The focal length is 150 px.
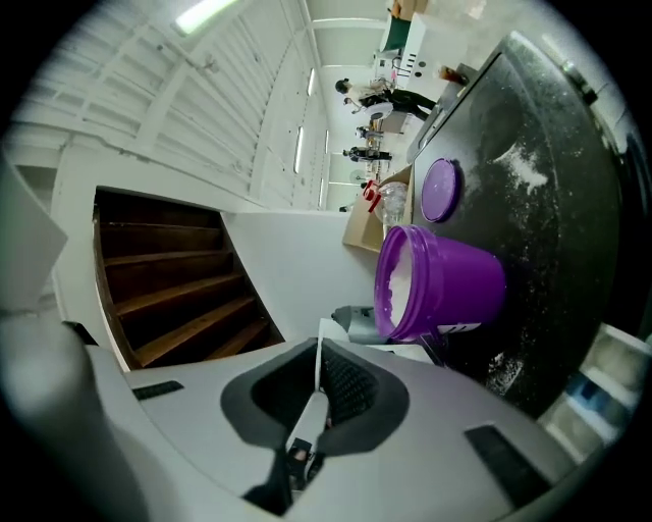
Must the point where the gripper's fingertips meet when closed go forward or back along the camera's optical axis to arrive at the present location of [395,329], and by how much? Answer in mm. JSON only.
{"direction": "forward", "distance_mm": 61}

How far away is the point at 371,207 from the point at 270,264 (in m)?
1.169

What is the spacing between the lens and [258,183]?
2.070m

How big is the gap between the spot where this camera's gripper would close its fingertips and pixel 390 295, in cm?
21.8

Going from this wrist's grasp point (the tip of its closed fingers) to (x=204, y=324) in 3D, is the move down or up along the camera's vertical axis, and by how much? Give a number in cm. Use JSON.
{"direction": "down", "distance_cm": 36.1}

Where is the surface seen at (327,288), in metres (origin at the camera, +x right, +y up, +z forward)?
(0.054, -0.228, 1.506)

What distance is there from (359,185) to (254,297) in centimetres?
563.6

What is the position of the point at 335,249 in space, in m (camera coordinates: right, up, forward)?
(0.132, 0.151, 1.479)

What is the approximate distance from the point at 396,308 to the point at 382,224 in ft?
3.587

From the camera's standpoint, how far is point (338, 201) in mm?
5569

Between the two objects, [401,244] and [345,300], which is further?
[345,300]

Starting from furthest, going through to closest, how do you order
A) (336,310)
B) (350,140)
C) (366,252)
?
(350,140) > (366,252) > (336,310)

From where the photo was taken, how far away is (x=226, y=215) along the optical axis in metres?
1.554

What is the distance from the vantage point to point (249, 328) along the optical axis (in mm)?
1304

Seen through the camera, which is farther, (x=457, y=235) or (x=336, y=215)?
(x=336, y=215)

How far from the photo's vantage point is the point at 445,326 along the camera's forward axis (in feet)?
0.489

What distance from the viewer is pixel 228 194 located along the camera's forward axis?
1.441m

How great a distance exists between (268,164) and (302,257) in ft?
6.823

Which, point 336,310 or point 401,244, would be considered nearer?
point 401,244

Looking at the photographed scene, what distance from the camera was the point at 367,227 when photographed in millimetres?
1220

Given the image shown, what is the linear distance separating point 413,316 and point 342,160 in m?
6.577

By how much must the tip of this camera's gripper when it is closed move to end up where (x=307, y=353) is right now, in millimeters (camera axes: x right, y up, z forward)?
(-2, -3, -16)

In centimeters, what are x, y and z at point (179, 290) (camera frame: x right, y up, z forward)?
(-98.5, -17.4, 83.8)

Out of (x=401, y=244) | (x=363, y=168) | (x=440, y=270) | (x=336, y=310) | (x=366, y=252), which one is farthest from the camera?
(x=363, y=168)

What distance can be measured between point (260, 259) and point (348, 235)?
3.068ft

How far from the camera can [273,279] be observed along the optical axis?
5.083 ft

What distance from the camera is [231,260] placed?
1499 mm
